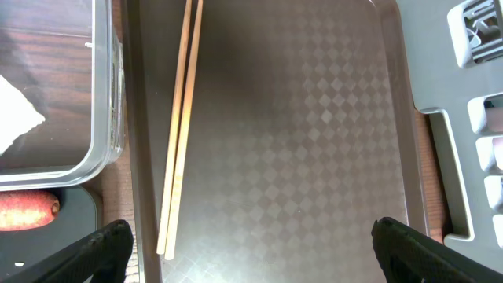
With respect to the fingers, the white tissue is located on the left.
